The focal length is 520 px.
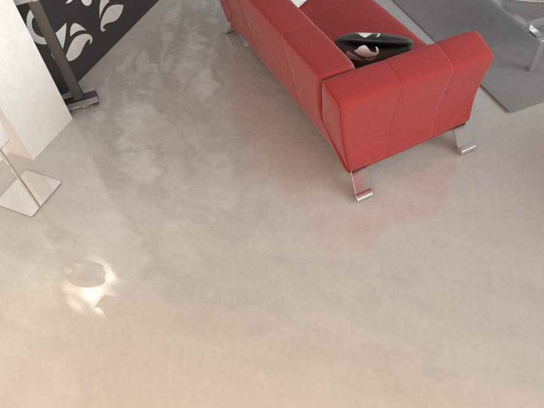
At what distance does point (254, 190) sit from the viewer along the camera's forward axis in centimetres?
300

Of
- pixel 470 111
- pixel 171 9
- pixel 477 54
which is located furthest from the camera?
pixel 171 9

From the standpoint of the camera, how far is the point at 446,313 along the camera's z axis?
244cm

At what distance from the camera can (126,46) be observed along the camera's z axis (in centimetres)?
397

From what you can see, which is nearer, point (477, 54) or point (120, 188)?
point (477, 54)

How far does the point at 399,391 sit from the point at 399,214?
37.9 inches

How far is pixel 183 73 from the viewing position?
372cm

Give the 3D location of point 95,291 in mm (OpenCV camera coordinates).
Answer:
(-897, 447, 2662)

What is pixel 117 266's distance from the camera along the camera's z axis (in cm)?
275

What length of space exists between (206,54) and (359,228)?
74.0 inches

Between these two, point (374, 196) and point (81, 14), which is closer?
point (374, 196)

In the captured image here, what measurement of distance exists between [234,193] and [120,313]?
2.96ft

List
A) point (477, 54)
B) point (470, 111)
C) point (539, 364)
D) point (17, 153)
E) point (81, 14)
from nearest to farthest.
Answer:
point (539, 364) → point (477, 54) → point (470, 111) → point (17, 153) → point (81, 14)

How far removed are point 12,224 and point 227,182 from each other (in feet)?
4.06

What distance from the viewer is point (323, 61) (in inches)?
98.5

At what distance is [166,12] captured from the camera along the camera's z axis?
4228mm

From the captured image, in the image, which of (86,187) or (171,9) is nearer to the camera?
(86,187)

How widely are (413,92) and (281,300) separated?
1.20 meters

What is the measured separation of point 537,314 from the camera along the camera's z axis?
241cm

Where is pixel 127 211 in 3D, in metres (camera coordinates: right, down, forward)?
(-0.82, 0.04, 2.97)

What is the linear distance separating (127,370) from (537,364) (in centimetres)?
183

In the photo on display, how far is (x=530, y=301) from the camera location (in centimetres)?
245

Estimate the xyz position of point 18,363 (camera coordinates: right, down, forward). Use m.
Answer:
(-1.19, 0.75, 2.45)
